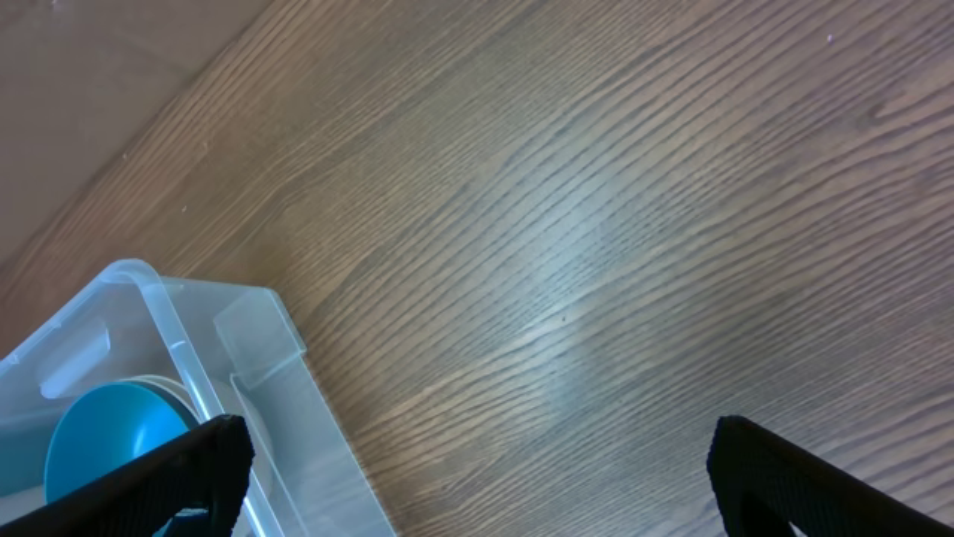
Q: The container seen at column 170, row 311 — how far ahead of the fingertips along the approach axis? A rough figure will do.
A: 19 cm.
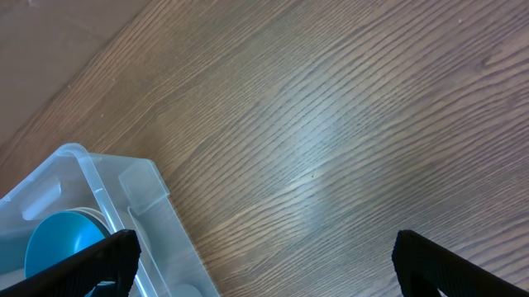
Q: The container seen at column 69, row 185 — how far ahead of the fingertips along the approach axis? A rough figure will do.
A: 24 cm.
